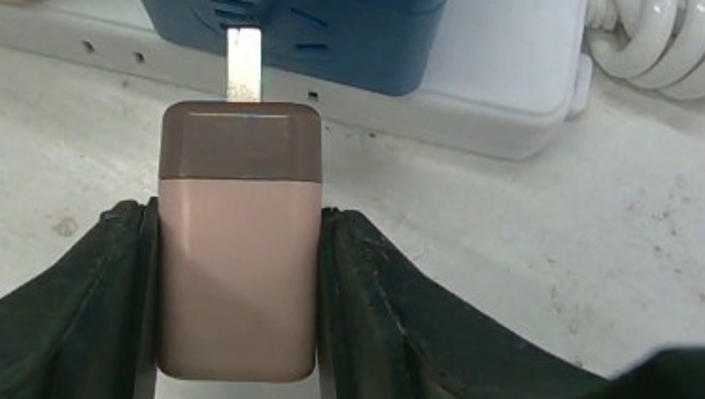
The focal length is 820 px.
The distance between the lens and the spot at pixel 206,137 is 12.8 cm.
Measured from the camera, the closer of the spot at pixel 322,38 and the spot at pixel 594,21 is the spot at pixel 322,38.
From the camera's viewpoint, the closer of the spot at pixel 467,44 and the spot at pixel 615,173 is the spot at pixel 467,44.
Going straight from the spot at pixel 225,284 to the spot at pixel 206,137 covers 2.3 cm.
